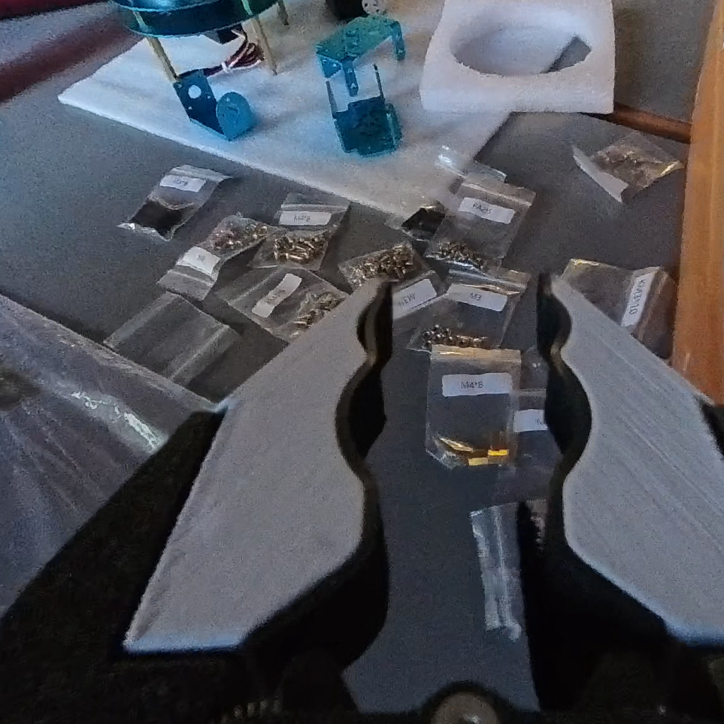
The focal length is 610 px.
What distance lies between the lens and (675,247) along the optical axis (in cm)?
27.7

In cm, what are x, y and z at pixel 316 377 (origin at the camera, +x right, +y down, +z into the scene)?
(-0.6, 0.2, 10.2)

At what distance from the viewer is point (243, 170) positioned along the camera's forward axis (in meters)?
0.391

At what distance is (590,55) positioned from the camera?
0.354 m

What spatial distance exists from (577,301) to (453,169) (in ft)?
0.788

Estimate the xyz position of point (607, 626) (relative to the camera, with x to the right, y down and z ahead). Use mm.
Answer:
(28, 30, 66)

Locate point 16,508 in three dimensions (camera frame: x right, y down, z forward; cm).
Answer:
(-13.8, 5.9, 28.4)

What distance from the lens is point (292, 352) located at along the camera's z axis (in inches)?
4.33

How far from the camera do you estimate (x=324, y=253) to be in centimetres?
33.1

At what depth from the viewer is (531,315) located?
10.82 inches

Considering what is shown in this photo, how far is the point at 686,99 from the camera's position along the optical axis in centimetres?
33.8

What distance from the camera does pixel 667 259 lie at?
0.899 ft

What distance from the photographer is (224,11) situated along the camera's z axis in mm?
398
